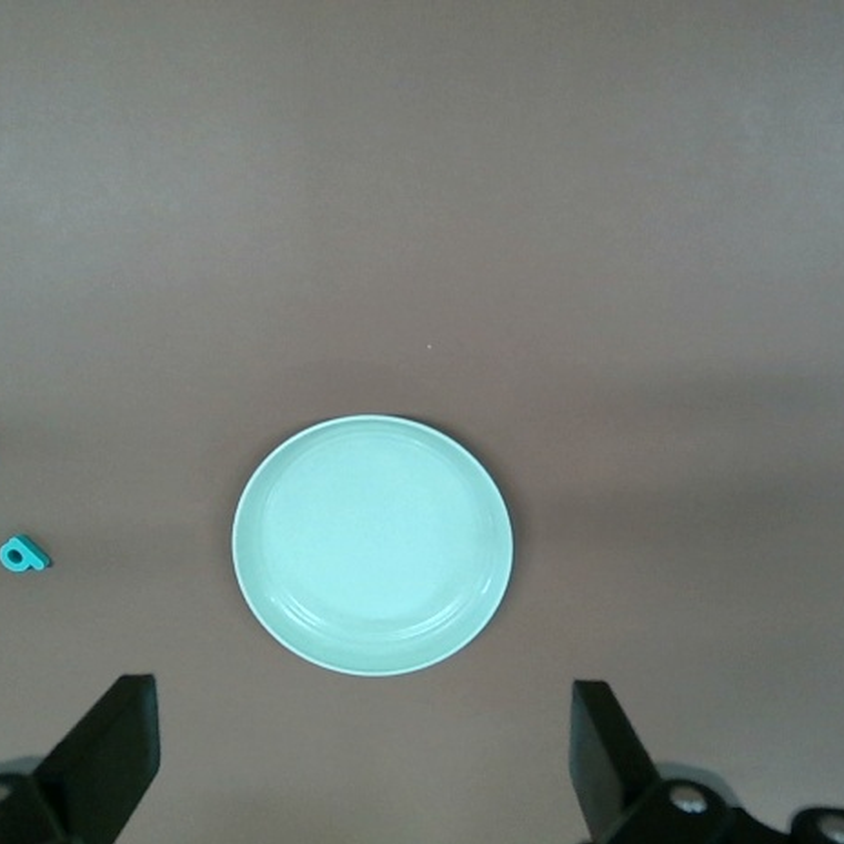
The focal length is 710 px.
Give the depth of the green plate located at (373, 546) relative to the camera. (Unit: cm) A rough figure will do. Just the number.
Answer:
52
